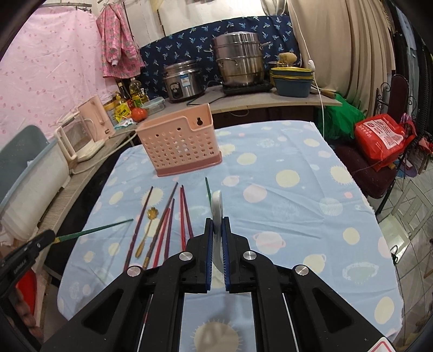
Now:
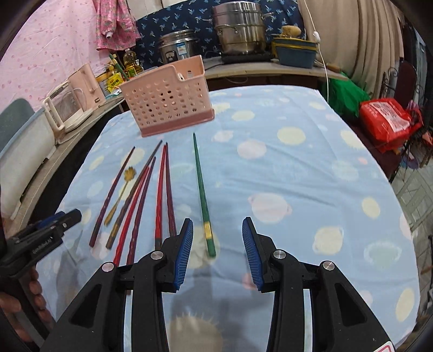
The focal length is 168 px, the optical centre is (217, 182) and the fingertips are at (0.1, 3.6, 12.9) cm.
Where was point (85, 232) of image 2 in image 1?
[116, 262]
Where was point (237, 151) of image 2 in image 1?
[243, 195]
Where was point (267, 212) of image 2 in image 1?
[267, 245]
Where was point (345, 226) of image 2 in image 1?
[327, 253]
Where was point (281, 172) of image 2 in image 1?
[278, 213]
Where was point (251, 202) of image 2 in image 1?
[255, 239]
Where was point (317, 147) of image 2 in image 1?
[309, 188]
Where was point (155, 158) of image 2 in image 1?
[174, 200]
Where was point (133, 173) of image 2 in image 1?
[156, 212]
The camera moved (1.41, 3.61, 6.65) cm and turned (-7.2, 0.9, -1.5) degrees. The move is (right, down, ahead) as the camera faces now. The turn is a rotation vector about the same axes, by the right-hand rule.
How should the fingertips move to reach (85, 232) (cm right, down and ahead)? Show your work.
Same point in image 1: (116, 262)
Lens distortion: too large to triangulate
Depth ≈ 21.1 cm
Right of the camera ≈ -22.6 cm
Down from the camera ≈ 8.6 cm
Offset = (right, down, depth) - fingertips = (-22.6, 8.6, 21.1) - (0.1, 3.6, 12.9) = (-22.7, 5.0, 8.2) cm
Is that point where the fingertips would close? no
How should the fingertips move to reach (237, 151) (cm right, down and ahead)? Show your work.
Same point in image 1: (243, 195)
Lens distortion: too large to triangulate
Depth ≈ 26.6 cm
Right of the camera = (x - centre x) × depth / focal length = (237 - 217) × 26.6 / 168 = 3.2 cm
Down from the camera = (y - centre y) × depth / focal length = (151 - 182) × 26.6 / 168 = -4.9 cm
Offset = (right, down, depth) - fingertips = (3.2, -4.9, 26.6) - (0.1, 3.6, 12.9) = (3.1, -8.5, 13.7) cm
Is that point where the fingertips would close? no
